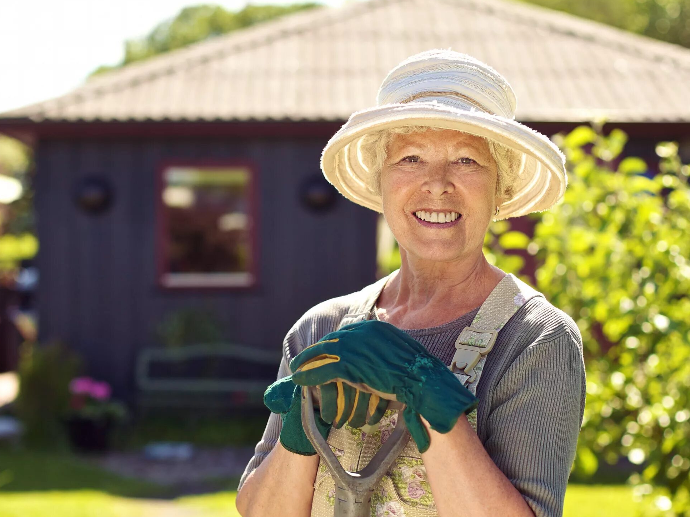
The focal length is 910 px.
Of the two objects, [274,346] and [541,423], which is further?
[274,346]

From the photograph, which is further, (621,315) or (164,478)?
(164,478)

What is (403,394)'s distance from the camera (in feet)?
4.96

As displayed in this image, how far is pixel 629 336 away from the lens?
367 cm

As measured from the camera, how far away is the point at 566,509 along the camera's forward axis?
6376mm

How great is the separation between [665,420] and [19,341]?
11.7 m

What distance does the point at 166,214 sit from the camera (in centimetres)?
1029

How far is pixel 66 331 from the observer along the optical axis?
33.8 ft

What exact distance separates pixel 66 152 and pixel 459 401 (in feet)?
31.1

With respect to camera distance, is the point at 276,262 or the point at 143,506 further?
the point at 276,262

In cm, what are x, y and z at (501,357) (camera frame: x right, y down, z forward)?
(28, 18, 165)

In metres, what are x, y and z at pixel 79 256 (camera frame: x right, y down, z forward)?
(-2.99, -0.02, 10.30)

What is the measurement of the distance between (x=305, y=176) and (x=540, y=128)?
8.54ft

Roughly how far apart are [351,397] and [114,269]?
9072mm

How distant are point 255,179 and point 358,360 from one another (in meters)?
8.79

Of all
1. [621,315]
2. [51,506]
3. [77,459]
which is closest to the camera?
[621,315]

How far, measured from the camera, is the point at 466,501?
59.2 inches

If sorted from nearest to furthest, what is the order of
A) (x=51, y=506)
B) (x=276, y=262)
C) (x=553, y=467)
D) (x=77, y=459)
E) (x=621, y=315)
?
(x=553, y=467), (x=621, y=315), (x=51, y=506), (x=77, y=459), (x=276, y=262)

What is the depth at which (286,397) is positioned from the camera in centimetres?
172

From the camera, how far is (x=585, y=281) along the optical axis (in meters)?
4.04

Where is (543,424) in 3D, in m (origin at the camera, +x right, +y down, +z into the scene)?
(0.34, 0.29, 1.57)

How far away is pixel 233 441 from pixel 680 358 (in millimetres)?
6302

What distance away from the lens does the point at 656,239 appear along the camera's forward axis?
3730 millimetres
